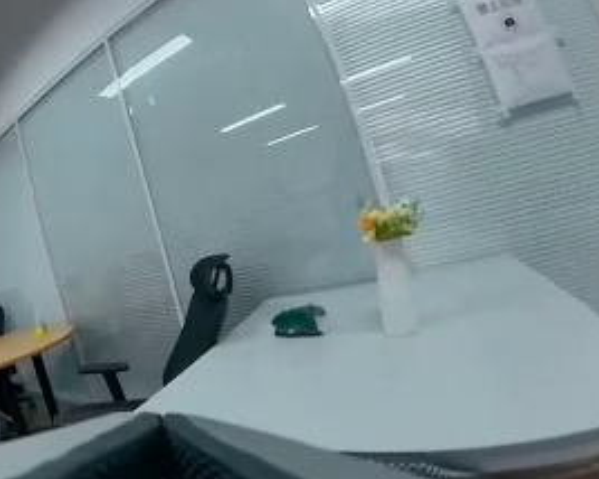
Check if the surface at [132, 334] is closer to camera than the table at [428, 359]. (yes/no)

No.

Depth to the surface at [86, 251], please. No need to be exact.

About 1.8 meters.

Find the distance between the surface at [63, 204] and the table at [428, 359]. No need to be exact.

About 2.2 meters.

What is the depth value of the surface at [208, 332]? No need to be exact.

About 1.1 meters.

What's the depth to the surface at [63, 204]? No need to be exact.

About 1.8 meters.

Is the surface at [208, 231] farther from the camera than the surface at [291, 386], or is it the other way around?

The surface at [208, 231].

